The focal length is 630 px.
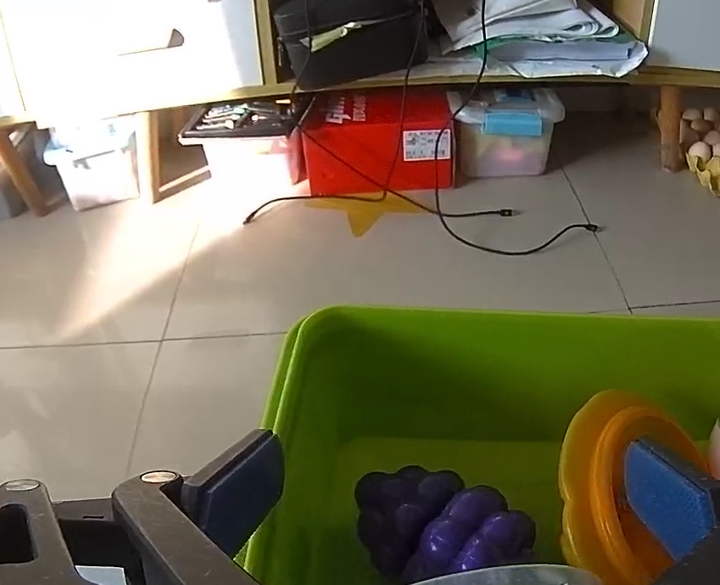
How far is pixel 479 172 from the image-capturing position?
38.97 inches

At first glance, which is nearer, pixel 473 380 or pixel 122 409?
pixel 473 380

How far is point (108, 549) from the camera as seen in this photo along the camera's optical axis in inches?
3.53

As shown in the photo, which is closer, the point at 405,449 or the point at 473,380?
the point at 473,380

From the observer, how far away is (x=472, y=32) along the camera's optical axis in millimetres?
826

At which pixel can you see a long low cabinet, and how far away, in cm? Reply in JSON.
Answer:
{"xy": [587, 74], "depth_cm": 81.7}

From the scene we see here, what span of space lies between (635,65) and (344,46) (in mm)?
407

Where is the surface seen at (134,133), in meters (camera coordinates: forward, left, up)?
(0.957, 0.369, 0.252)

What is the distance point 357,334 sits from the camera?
0.706 ft

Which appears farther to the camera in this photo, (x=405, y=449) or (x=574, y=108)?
(x=574, y=108)

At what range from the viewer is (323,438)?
219mm

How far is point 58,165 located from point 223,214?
0.311 metres

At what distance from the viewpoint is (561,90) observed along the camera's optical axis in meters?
1.110

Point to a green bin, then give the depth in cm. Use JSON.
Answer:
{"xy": [596, 354], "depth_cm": 20.8}

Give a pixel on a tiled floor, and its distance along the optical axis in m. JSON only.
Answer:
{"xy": [121, 337], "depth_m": 0.814}

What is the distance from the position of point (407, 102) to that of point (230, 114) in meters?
0.272

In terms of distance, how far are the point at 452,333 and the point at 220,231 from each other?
79.6cm

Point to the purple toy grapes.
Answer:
[448, 528]

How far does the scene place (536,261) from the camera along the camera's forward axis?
84.9 cm

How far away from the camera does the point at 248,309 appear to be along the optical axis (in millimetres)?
833

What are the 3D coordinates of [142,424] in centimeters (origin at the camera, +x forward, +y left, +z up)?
(70.4, 25.9, -15.1)
